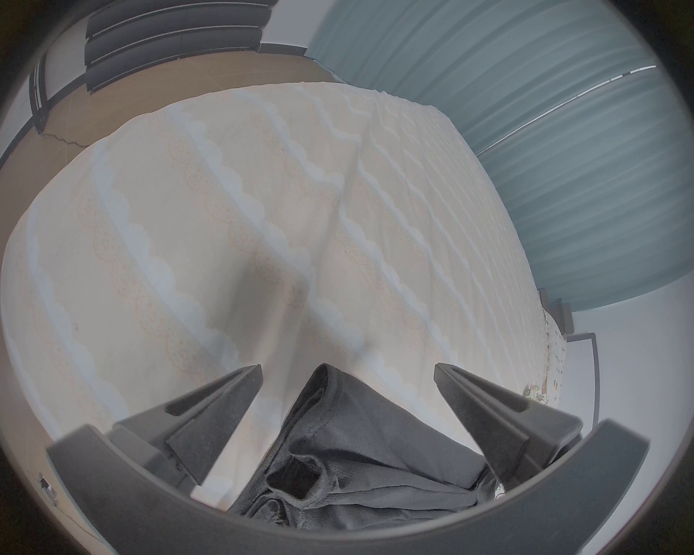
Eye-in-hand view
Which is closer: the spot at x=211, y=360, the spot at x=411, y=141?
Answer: spot at x=211, y=360
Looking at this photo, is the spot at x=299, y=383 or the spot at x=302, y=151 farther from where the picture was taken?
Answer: spot at x=302, y=151
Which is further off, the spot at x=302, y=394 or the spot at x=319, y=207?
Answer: spot at x=319, y=207
